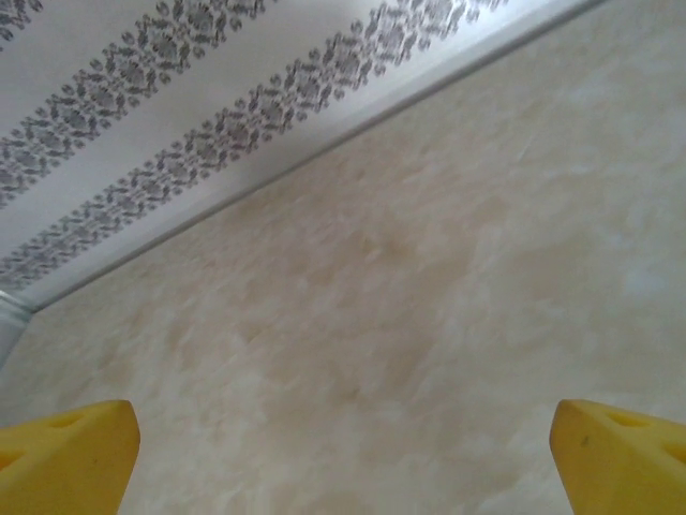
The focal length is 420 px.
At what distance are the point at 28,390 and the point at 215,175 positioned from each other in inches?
16.70

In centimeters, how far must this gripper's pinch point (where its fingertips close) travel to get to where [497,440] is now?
17.8

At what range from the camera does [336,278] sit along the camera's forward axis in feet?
1.29

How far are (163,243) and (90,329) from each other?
0.549 ft

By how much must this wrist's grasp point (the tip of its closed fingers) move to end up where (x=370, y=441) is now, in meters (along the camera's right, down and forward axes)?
(0.017, 0.083, 0.183)

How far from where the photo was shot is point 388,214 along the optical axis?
40.8cm

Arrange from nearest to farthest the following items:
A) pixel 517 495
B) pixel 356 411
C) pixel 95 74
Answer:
pixel 517 495 < pixel 356 411 < pixel 95 74

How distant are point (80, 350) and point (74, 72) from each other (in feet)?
1.24

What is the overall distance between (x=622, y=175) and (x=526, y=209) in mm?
66

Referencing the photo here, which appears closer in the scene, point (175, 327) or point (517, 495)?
point (517, 495)

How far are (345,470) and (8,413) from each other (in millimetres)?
600

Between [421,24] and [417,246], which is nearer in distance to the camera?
[417,246]

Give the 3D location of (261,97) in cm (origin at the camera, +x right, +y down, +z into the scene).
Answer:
(-10.7, -21.5, 54.7)

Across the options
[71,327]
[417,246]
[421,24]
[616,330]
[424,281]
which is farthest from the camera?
[71,327]

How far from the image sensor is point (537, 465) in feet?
0.71

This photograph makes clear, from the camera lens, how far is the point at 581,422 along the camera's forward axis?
0.274 ft

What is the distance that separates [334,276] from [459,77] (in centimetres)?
30.2

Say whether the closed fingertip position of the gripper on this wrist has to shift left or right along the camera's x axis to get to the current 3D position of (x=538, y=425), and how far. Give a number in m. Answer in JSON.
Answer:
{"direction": "right", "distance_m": 0.106}

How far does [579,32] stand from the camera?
1.375 feet

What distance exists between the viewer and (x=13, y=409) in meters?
0.61

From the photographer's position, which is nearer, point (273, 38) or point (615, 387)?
point (615, 387)

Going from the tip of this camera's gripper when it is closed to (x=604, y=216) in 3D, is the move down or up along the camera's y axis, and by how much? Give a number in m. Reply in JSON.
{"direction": "up", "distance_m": 0.066}

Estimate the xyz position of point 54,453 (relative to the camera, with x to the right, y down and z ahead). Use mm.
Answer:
(-47, 31, 68)

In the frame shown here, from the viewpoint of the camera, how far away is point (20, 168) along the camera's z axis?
2.065 ft

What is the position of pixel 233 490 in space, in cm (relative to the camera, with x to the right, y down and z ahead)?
(-8.2, 17.0, 31.1)

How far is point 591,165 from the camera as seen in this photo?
1.026 feet

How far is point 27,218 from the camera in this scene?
0.70 metres
